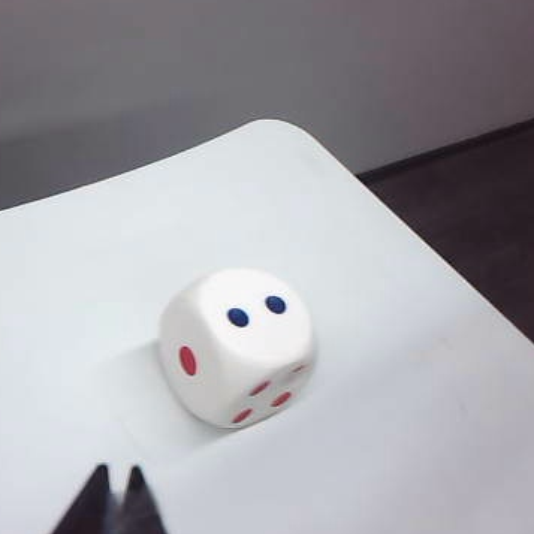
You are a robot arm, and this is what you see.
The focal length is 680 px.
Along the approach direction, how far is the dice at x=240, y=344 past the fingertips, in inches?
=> 10.5 inches
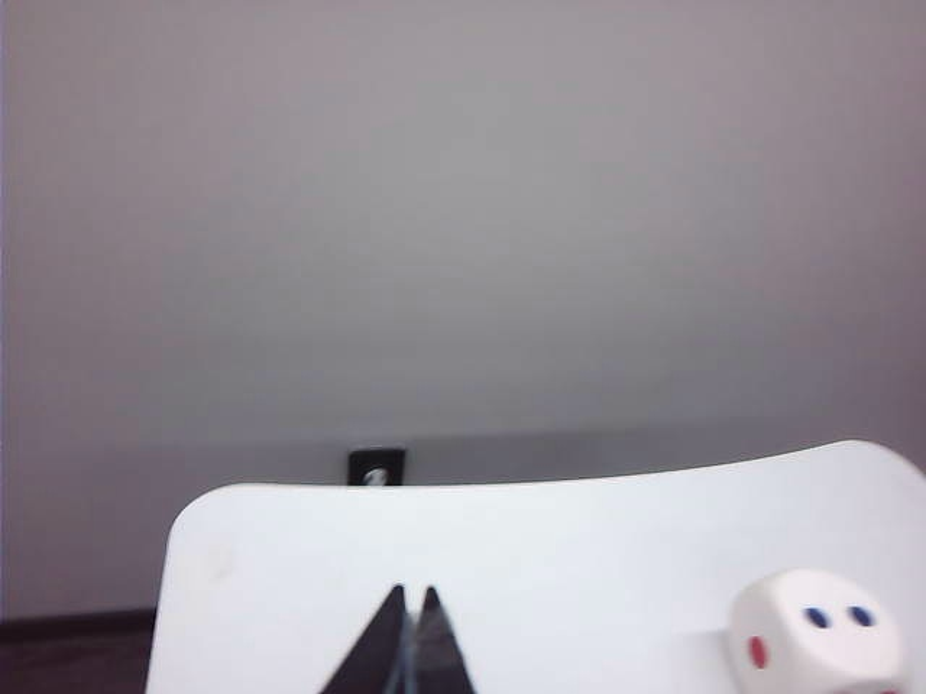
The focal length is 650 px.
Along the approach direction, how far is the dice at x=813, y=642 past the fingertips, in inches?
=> 8.0 inches
